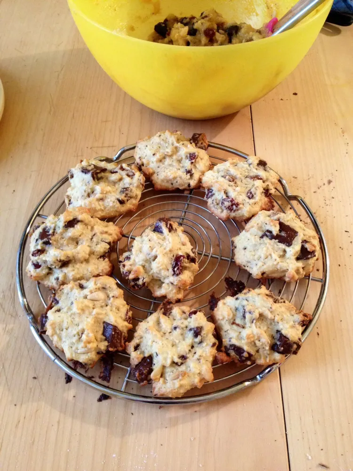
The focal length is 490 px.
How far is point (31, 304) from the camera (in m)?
0.472
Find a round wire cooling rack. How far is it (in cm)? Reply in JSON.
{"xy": [197, 295], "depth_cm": 47.6}
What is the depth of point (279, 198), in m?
0.532
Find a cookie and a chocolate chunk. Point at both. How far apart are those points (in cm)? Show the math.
Cookie: at (259, 326), depth: about 42.9 cm
Chocolate chunk: at (282, 234), depth: about 46.3 cm
Difference across the image: about 8.5 cm
Depth difference = 46.3 - 42.9 = 3.4 cm
Total distance = sqrt(difference across the image^2 + depth difference^2) = sqrt(8.5^2 + 3.4^2) = 9.2 cm
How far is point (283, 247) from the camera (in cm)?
46.0
